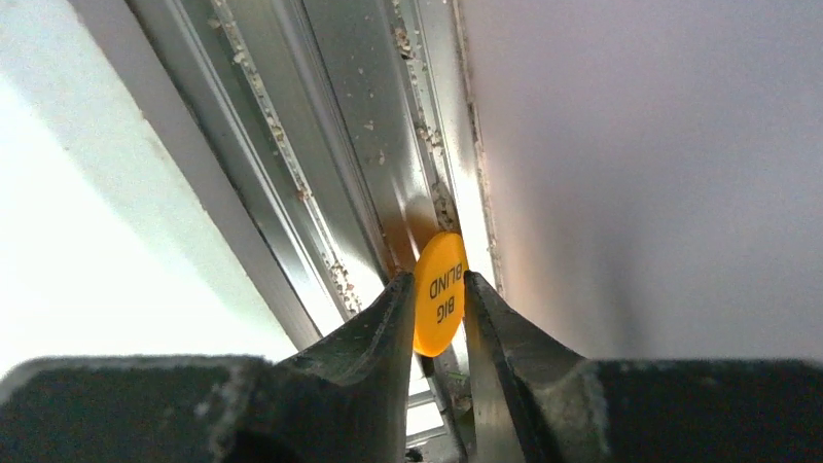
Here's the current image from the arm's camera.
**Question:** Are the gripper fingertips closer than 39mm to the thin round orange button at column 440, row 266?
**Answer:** yes

